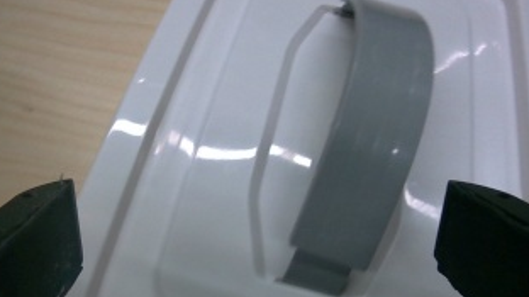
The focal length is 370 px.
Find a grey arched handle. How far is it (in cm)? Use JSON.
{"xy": [377, 128], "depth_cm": 9.9}
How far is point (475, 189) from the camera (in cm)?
7.6
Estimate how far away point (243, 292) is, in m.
0.12
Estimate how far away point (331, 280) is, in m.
0.11
